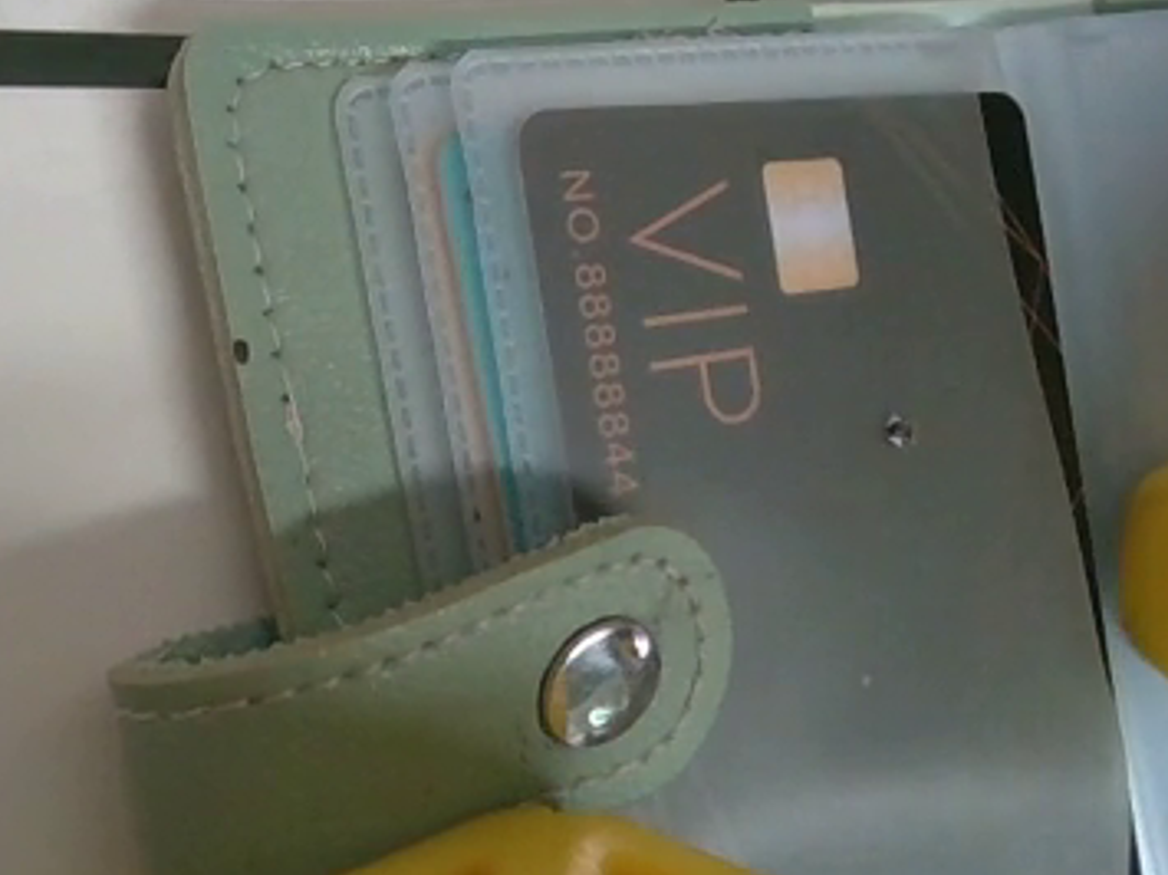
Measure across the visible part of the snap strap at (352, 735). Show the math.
Real span: about 4.0 cm
Opposite edges: (135, 804), (729, 618)
Span in the image = sqrt((729 - 135)^2 + (804 - 618)^2) = 622 px
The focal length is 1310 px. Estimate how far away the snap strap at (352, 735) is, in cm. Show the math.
Distance from the camera = focal length * real span / span in the image = 1310 * 4.0 / 622 = 8.4 cm
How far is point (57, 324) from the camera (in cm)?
8.8
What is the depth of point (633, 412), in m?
0.10
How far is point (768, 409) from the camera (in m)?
0.11
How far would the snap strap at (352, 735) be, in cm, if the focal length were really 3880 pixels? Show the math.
Distance from the camera = focal length * real span / span in the image = 3880 * 4.0 / 622 = 25.0 cm
